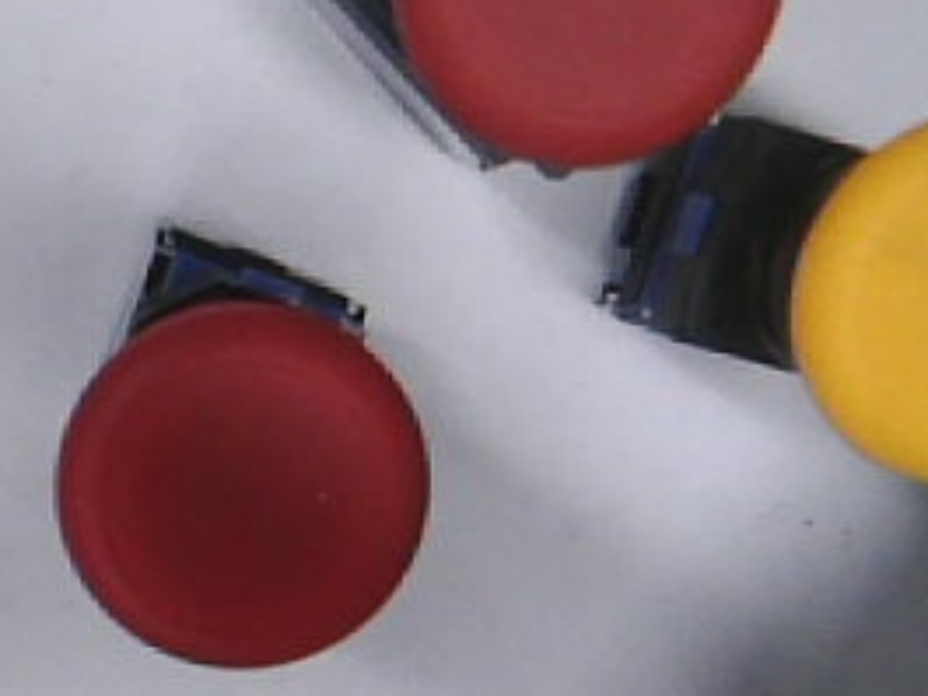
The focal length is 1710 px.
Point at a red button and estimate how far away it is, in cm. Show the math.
Location: (239, 466)
Edge pixels: (114, 614), (374, 355)
Apparent span = sqrt((374 - 114)^2 + (614 - 355)^2) = 367 px
Physical span ≈ 3.8 cm
Distance from the camera = focal length * physical span / apparent span = 1710 * 3.8 / 367 = 17.7 cm
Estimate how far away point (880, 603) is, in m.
0.263
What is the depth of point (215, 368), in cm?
17.0
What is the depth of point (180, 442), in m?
0.172
